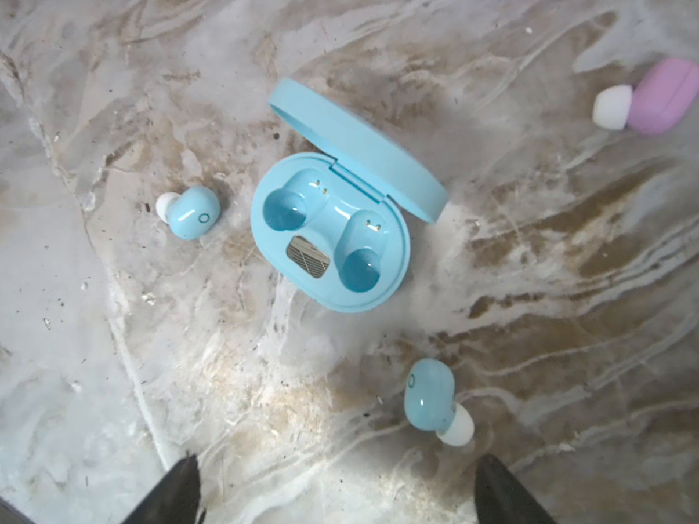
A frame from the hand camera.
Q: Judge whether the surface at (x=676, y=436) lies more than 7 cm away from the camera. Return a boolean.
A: true
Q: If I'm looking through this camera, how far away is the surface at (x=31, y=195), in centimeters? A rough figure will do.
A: Approximately 18 cm.
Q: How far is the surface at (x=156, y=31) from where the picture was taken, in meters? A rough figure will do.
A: That's 0.17 m.
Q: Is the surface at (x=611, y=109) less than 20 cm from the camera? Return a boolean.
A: true
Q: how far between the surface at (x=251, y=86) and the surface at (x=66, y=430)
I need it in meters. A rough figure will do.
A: approx 0.16 m
